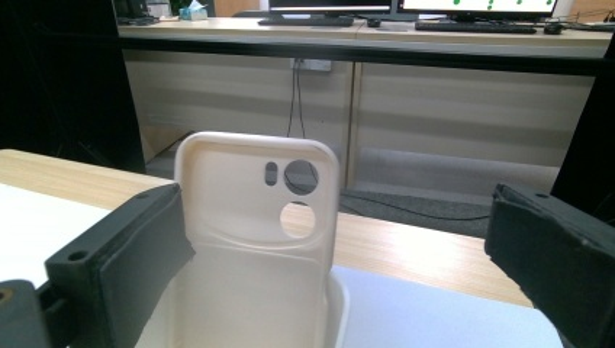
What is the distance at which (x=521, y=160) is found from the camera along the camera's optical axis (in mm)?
1276

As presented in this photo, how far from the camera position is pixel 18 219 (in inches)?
13.55

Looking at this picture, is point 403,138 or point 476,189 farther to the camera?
point 476,189

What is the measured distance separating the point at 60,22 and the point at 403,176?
1.544 m

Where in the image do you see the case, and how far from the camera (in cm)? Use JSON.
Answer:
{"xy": [258, 239], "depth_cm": 16.3}

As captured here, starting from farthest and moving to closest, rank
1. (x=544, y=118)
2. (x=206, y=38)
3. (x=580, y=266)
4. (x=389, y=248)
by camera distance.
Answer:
(x=544, y=118), (x=206, y=38), (x=389, y=248), (x=580, y=266)

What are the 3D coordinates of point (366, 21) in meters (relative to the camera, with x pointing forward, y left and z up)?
(1.438, -0.272, 0.698)

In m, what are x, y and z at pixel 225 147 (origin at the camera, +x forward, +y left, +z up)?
(0.162, 0.042, 0.013)

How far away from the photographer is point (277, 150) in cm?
15.7

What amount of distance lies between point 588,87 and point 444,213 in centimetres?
69.4

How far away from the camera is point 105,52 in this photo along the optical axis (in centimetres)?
114.0

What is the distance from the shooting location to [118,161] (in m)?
1.416

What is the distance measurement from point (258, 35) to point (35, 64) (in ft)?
2.824

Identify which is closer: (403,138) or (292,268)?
(292,268)

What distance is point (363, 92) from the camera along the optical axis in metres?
1.312

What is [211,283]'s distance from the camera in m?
0.168

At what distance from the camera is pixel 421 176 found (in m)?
1.534
